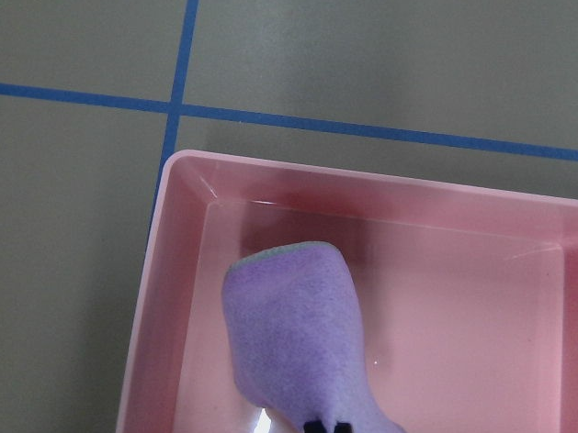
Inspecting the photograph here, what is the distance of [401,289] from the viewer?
347 mm

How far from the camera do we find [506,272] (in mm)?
351

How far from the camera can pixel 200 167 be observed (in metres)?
0.271

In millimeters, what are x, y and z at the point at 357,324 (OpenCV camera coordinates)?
(36, 56, 219)

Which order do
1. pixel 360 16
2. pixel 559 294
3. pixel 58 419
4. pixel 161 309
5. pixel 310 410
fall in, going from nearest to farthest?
pixel 310 410
pixel 161 309
pixel 58 419
pixel 559 294
pixel 360 16

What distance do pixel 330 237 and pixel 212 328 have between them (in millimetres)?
120

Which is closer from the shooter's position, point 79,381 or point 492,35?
point 79,381

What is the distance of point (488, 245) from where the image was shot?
354mm

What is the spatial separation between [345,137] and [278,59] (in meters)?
0.092

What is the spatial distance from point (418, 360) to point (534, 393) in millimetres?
97

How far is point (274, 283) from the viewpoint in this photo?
230 mm

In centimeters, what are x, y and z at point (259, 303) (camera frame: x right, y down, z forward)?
(-1.6, 4.6, 22.6)

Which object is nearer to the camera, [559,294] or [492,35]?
[559,294]

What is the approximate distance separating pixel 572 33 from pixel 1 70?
20.24 inches

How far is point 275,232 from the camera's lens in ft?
1.147

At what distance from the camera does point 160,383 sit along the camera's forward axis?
0.941ft

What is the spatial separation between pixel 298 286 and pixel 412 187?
0.320ft

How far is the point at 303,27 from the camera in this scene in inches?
15.01

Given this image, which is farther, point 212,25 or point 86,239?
point 212,25

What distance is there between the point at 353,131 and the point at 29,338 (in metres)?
0.313

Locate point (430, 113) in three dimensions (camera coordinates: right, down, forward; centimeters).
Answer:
(12.5, -9.1, 37.4)

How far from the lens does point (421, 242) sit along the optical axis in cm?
35.3

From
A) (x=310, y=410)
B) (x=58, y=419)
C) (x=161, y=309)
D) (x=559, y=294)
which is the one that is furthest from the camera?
(x=559, y=294)
